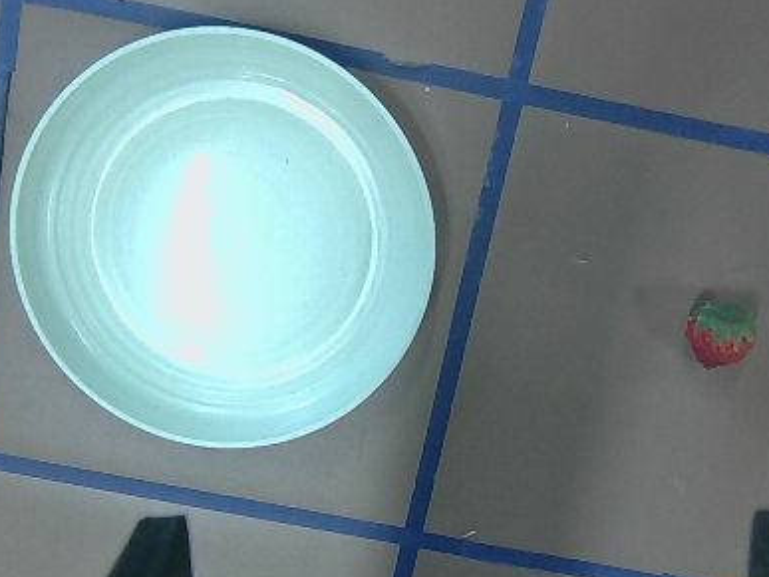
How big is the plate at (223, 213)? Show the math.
Physical size ≈ 19.6 cm
Edge pixels: (10, 236), (434, 236)
Apparent size = 434 − 10 = 424 px
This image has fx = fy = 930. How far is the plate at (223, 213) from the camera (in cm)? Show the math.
Depth = focal length × physical size / apparent size = 930 × 19.6 / 424 = 43.0 cm
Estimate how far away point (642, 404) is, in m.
0.474
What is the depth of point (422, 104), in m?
0.440
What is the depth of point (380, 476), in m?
0.484
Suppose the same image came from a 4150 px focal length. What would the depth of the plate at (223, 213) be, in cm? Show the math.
Depth = focal length × physical size / apparent size = 4150 × 19.6 / 424 = 191.8 cm
